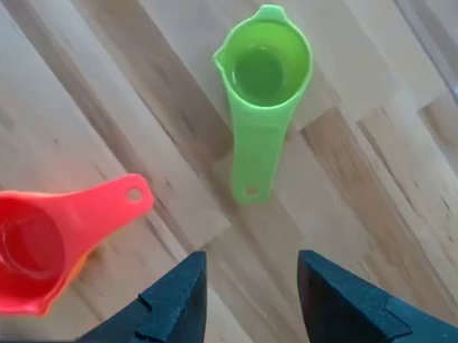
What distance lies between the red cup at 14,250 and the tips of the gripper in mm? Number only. 246
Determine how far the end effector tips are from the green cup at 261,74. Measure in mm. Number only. 212
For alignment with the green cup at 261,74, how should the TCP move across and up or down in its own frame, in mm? 19 to the right, 50 up
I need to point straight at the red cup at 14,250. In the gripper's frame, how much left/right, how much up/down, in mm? 174 to the left, 78 down
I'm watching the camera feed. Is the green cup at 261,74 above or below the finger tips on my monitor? above
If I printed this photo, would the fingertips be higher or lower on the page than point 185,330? higher
